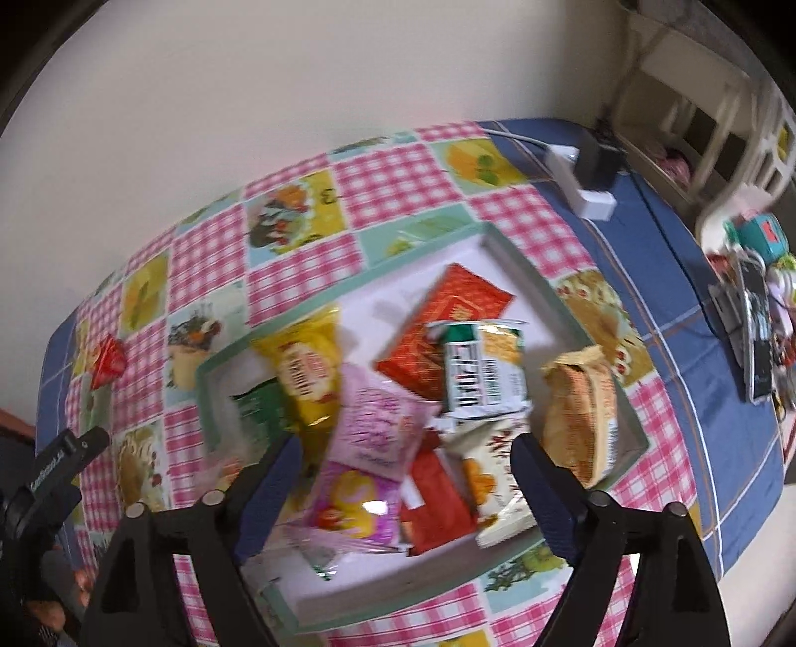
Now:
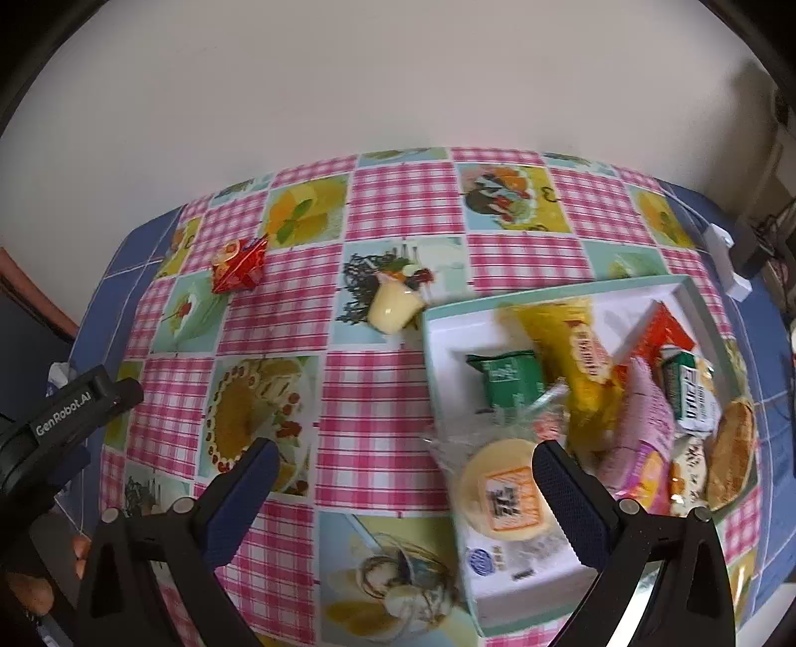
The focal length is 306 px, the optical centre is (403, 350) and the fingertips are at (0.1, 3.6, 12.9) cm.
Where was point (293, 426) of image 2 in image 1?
[157, 477]
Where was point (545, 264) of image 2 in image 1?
[313, 276]
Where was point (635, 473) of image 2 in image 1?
[323, 497]
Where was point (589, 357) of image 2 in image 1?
[302, 376]
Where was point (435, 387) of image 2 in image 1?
[210, 430]
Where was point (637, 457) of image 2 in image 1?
[325, 480]
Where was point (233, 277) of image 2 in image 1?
[101, 374]
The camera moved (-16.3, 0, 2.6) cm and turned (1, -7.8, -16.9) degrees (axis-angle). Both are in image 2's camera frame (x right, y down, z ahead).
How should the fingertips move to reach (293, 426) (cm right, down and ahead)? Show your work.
Same point in image 1: (157, 477)
Lens distortion: too large to triangulate
Depth by eye ≈ 22.7 cm
Right of the camera ≈ -8.8 cm
Down from the camera ≈ 6.0 cm
From the fingertips = (right, down, depth) - fingertips = (-8.8, 6.0, 22.7) - (0.1, 3.6, 12.9) = (-8.9, 2.4, 9.8) cm
Between the fingers? no
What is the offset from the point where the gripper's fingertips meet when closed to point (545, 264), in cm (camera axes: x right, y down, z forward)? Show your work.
Same point in image 1: (313, 276)
Lens distortion: too large to triangulate
Depth by eye ≈ 26.7 cm
Right of the camera ≈ 13.8 cm
Down from the camera ≈ -8.4 cm
From the fingertips = (right, down, depth) - fingertips = (13.8, -8.4, 26.7) - (0.1, 3.6, 12.9) = (13.7, -12.0, 13.8) cm
Between the fingers? no
